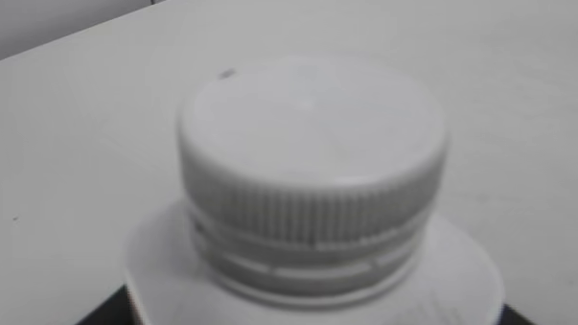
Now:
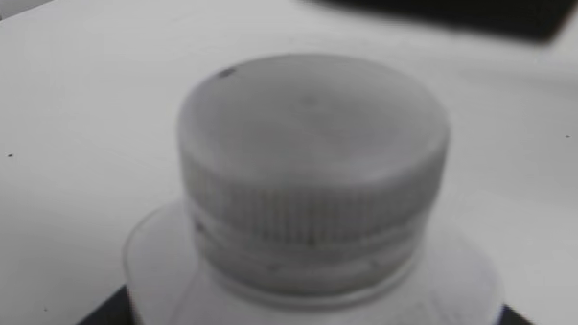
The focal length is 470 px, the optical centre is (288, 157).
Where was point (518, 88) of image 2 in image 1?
out of view
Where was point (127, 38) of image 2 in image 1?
[268, 24]
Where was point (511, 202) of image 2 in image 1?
out of view
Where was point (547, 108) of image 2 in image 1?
out of view
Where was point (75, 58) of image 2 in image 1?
[227, 38]
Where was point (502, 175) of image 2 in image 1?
out of view
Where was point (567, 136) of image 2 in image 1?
out of view
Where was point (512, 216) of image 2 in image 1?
out of view
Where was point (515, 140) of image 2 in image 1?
out of view
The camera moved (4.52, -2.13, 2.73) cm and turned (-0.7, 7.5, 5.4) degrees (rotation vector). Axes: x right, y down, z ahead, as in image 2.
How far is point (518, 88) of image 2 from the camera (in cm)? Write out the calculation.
In image 1: out of view, so can't triangulate
Depth ≈ 30.8 cm
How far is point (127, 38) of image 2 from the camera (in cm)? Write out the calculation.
In image 1: (268, 24)
Lens distortion: small
Without the rotation = (268, 24) rotated by (0.7, -7.5, -5.4) degrees = (193, 21)
Disparity in x = 193 - 127 = 66 px
Pixels from centre = 193 - 288 = -95 px
Depth = (focal length * move right - pixels from centre * move ahead) / disparity = (470 * 4.52 - (-95) * 2.73) / 66 = (2124.4 - (-259.35)) / 66 = 2383.75 / 66 = 36.1 cm
